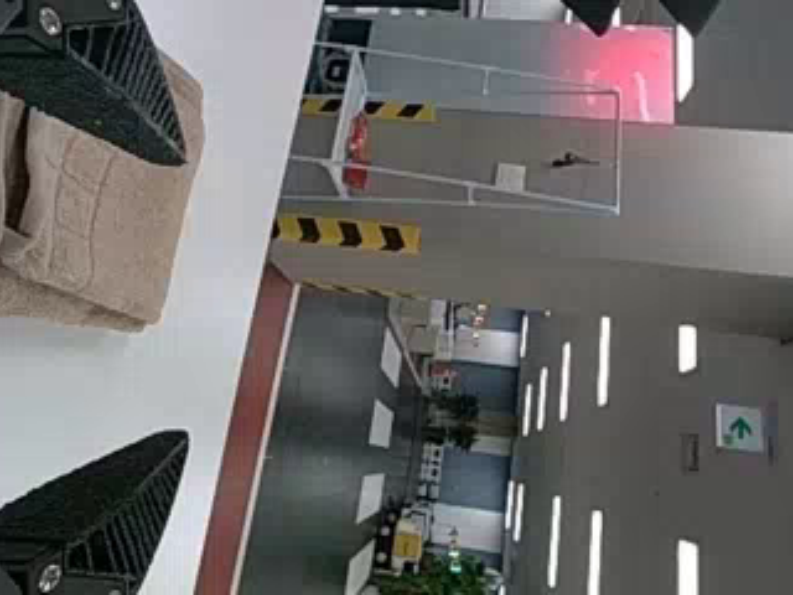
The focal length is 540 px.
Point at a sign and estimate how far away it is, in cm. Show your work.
Position in the image: (739, 420)
Endpoints: (717, 428), (762, 428)
Size in pixels = 762 − 717 = 45 px
Real size ≈ 22.4 cm
Distance from the camera = focal length × real size ÷ size in pixels = 540 × 22.4 ÷ 45 = 268.8 cm
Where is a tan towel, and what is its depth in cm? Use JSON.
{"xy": [68, 219], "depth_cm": 30.0}
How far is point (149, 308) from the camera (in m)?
0.38
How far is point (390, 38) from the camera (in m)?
2.73
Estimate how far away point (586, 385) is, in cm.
726.7
